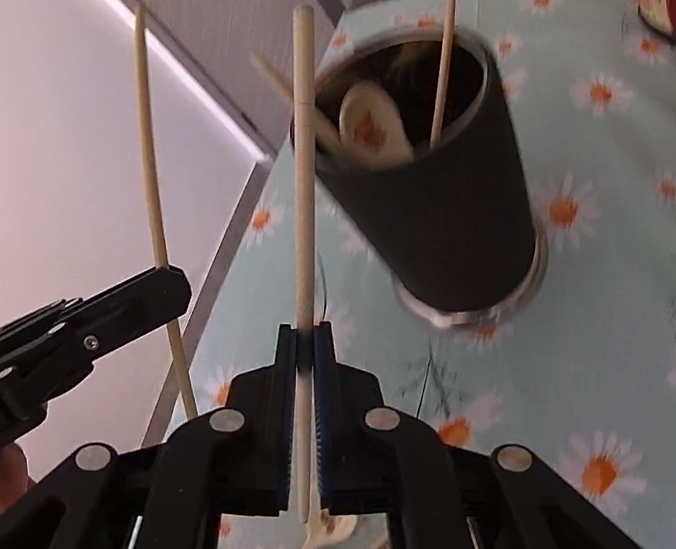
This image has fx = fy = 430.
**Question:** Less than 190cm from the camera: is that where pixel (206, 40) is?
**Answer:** Yes.

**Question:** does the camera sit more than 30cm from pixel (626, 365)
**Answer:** No.

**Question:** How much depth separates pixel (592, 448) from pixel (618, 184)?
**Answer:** About 6.0cm.

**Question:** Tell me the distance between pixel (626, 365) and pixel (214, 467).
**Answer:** About 24.9cm.

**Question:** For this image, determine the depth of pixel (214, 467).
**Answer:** About 6.8cm.

